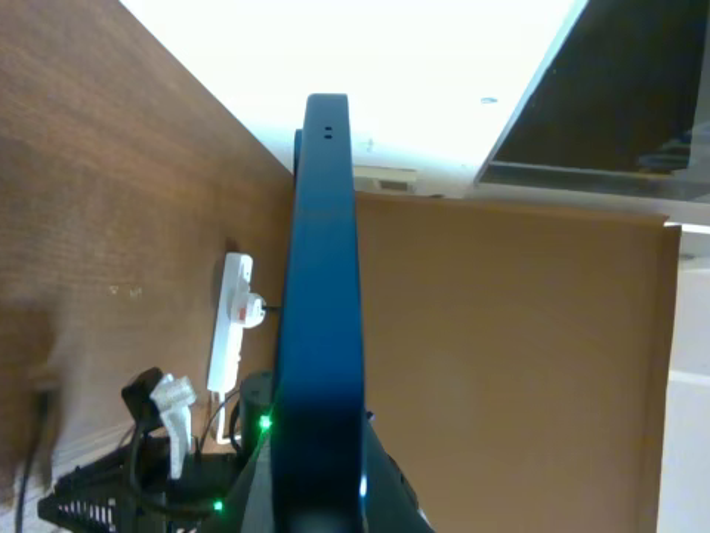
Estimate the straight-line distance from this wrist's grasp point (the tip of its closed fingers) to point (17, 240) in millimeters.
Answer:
331

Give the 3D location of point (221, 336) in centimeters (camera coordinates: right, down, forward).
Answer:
(-19.7, 10.3, 69.8)

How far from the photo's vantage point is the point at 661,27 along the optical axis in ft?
1.535

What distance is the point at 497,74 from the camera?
469 mm

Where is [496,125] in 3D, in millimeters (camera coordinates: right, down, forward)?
(174, -175, 603)

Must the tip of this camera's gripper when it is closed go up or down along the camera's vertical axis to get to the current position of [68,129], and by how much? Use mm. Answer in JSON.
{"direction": "up", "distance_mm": 141}

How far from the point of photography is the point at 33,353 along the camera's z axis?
1.155ft

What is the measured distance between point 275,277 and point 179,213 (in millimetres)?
441

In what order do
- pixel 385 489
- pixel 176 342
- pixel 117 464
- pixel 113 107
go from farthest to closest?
pixel 176 342, pixel 113 107, pixel 117 464, pixel 385 489

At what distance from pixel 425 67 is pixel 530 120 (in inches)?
13.65

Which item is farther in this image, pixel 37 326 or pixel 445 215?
pixel 445 215

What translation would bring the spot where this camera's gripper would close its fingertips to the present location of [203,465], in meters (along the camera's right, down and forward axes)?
(-0.116, 0.125, 0.282)

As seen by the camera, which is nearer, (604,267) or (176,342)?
(176,342)

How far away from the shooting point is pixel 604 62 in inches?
21.28

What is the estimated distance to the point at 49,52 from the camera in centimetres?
33.4

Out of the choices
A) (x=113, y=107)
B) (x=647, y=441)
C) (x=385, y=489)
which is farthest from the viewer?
(x=647, y=441)

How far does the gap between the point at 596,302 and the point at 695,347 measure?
55.56 inches

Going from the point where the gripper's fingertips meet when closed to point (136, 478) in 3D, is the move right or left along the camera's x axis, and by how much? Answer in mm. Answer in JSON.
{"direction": "left", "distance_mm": 158}

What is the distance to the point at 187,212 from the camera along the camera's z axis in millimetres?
570

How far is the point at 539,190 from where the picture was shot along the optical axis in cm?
103.3

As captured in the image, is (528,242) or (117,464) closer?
(117,464)

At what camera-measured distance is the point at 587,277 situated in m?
1.008

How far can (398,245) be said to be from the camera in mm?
1073

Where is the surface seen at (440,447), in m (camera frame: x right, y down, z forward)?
(0.178, 0.382, 1.020)

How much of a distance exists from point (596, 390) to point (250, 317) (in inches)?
28.54

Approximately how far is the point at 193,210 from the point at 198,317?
14.8 centimetres

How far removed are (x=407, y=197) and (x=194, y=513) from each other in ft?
2.743
